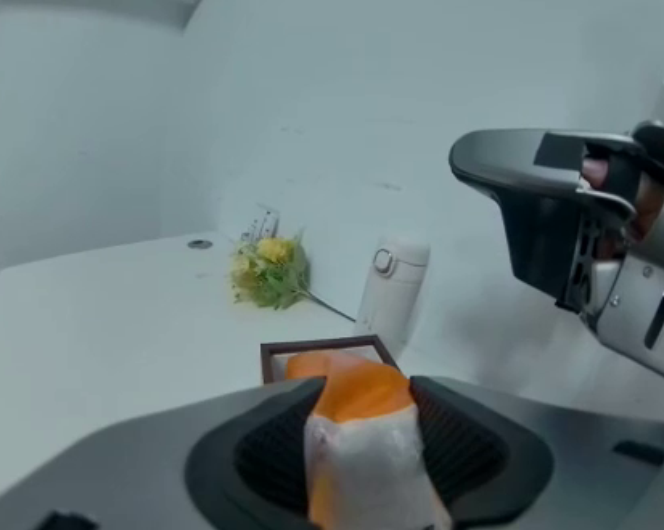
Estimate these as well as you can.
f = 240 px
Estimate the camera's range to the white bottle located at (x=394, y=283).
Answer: 24.2 cm
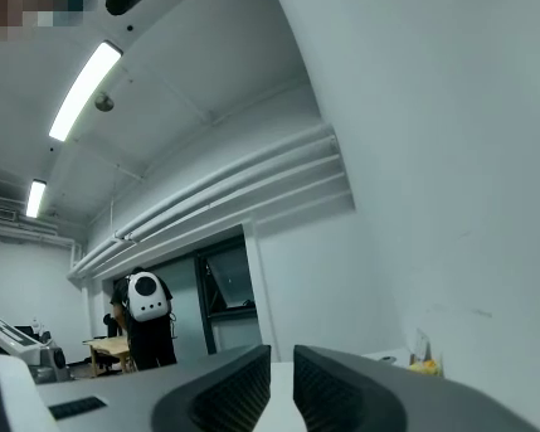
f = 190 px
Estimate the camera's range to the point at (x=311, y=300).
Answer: 132.6 cm
